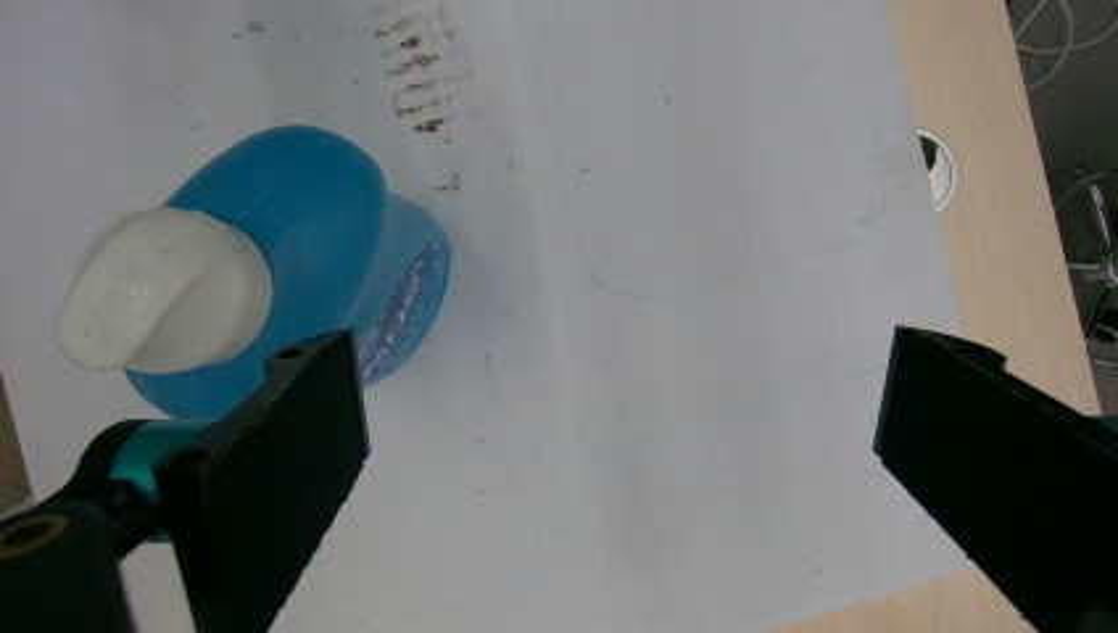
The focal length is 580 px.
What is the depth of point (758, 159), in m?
0.31
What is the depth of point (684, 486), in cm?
31.3
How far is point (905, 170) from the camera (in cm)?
32.0
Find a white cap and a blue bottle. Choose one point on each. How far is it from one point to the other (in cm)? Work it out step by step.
White cap: pixel (170, 301), depth ≈ 10.8 cm
Blue bottle: pixel (354, 246), depth ≈ 14.6 cm
Offset across the image ≈ 2.6 cm
Depth offset = 14.6 - 10.8 = 3.8 cm
Straight-line distance = sqrt(offset across the image^2 + depth offset^2) = sqrt(2.6^2 + 3.8^2) = 4.6 cm
